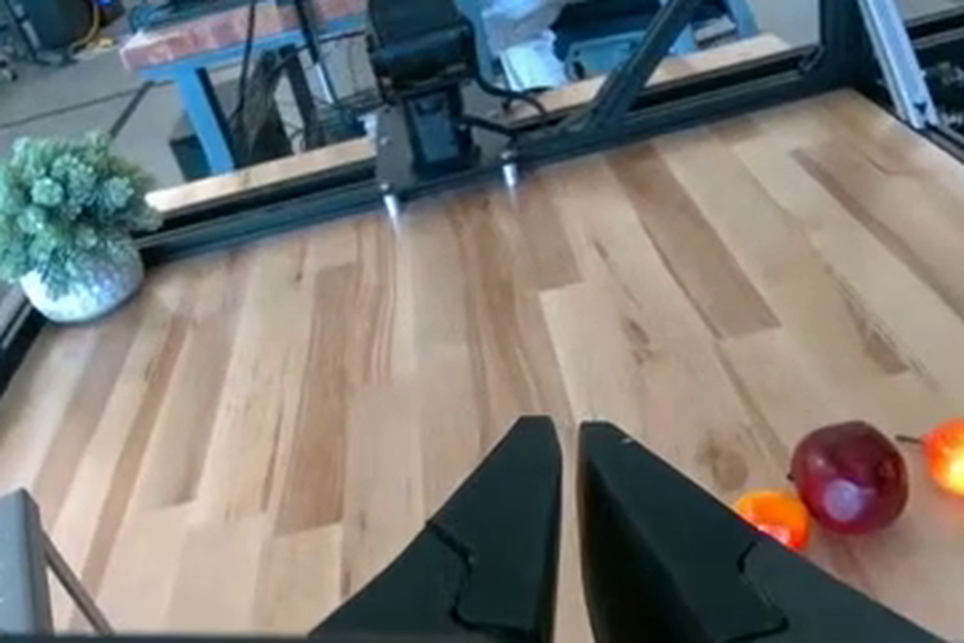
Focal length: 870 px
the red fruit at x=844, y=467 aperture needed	1.7 in
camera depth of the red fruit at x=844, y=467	14.1 in
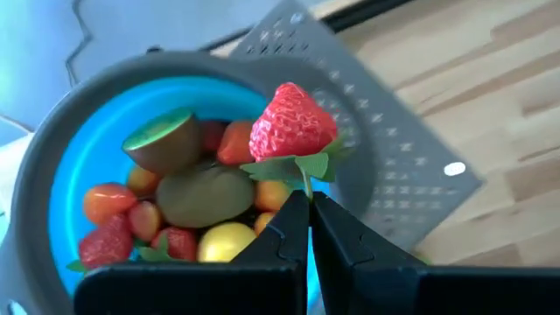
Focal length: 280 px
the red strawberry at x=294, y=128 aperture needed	1.2 in
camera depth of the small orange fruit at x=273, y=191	8.0 in
